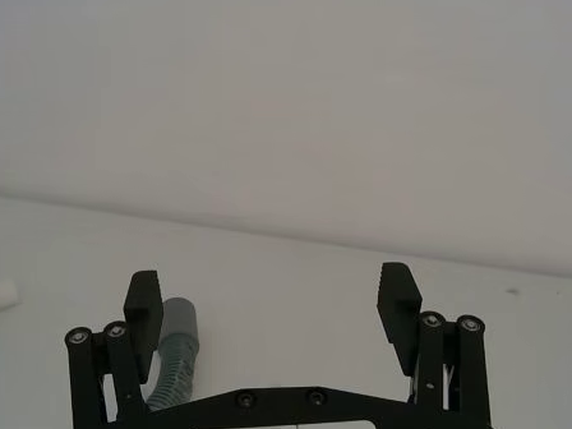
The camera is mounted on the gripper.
The spot at pixel (24, 355) has a depth from the camera of 34 cm.
The depth at the spot at pixel (291, 202) is 47 cm.
The straight-line distance between the spot at pixel (24, 355) and the spot at pixel (291, 202) is 26 cm.
Looking at the spot at pixel (303, 32) and the spot at pixel (97, 226), what sits nearer the lens is the spot at pixel (303, 32).
The spot at pixel (267, 104) is at a depth of 43 cm.
The z-distance from the camera to the spot at pixel (54, 96) is 47 cm.
The spot at pixel (303, 32) and the spot at pixel (189, 184) sit about 18 cm from each other.
